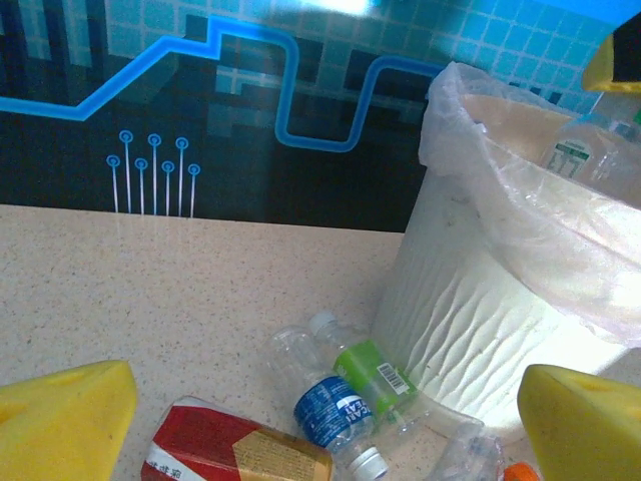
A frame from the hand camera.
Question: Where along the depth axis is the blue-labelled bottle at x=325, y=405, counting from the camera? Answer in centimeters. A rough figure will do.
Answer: 35 centimeters

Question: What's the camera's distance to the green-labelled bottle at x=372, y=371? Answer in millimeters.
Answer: 394 millimeters

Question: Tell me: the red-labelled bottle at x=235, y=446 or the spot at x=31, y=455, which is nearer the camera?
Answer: The spot at x=31, y=455

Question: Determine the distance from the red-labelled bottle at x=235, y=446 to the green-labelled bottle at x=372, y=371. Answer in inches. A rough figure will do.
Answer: 6 inches

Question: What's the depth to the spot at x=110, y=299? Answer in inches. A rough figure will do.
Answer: 18 inches

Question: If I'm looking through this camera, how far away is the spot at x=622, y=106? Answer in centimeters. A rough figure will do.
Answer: 31 centimeters

